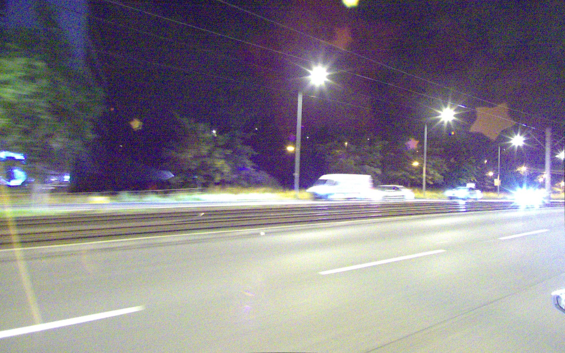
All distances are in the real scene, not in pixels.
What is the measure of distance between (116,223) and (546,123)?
1471 inches

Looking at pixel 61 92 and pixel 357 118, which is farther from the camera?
pixel 357 118

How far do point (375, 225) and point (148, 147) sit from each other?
231ft

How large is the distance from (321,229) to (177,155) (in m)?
26.0

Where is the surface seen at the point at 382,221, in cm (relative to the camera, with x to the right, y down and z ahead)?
(323, 135, 952)

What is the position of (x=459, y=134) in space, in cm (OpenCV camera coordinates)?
(3840, -937, 6349)

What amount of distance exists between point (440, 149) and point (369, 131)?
97.8 feet

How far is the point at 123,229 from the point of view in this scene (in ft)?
26.0

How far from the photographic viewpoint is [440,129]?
63.8 m

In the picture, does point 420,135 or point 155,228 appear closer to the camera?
point 155,228

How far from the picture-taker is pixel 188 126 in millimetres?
31160

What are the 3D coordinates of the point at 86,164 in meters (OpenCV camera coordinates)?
(-25.43, -1.78, 37.26)

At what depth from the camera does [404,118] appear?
175ft

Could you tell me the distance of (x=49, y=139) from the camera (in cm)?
1955

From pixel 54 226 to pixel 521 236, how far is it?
12768 millimetres

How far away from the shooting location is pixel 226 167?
32.1 m

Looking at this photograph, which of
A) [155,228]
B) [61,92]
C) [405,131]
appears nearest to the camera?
[155,228]

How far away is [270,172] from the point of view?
45.7 m

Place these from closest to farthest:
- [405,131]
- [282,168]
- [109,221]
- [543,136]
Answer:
1. [109,221]
2. [543,136]
3. [282,168]
4. [405,131]

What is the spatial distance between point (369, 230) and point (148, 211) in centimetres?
866

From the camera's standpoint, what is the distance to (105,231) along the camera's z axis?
7558 mm

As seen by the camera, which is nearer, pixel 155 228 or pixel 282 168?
pixel 155 228

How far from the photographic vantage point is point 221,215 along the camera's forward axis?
33.3ft
